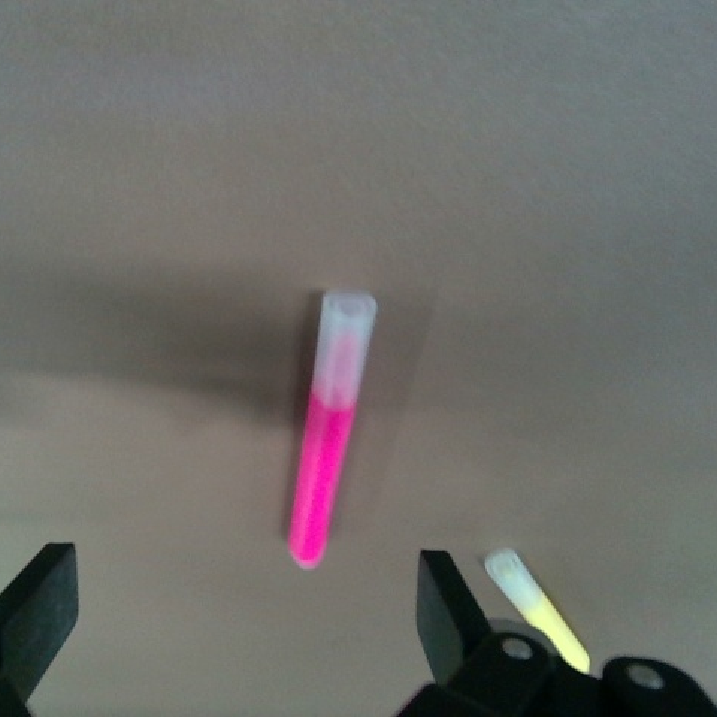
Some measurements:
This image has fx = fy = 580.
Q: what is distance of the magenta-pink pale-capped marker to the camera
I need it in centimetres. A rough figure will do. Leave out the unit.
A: 20
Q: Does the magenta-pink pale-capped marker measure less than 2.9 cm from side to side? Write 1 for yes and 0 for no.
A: 1
